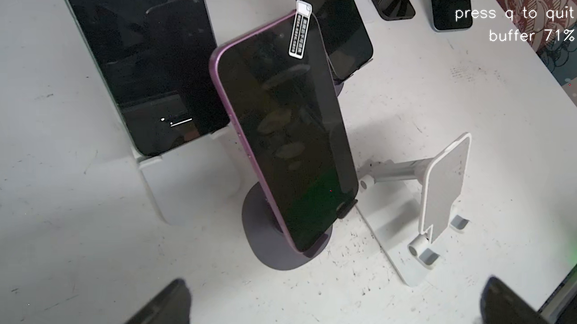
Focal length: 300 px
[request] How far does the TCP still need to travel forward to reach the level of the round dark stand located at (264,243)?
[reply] 131 millimetres
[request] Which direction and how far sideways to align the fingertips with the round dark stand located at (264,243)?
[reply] Left by 59 millimetres
